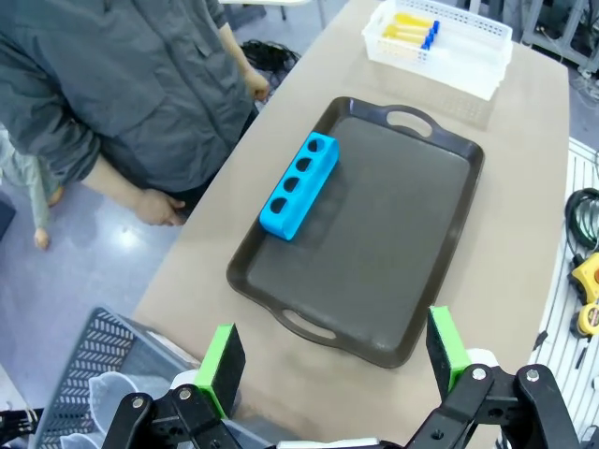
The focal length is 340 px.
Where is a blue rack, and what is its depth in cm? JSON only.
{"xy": [285, 210], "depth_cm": 47.9}
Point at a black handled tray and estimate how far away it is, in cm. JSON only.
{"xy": [360, 270], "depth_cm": 48.8}
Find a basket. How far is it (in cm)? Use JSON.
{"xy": [469, 56], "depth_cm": 62.0}
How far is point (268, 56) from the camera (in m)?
1.846
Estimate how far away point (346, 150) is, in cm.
56.9
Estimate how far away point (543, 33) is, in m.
1.568
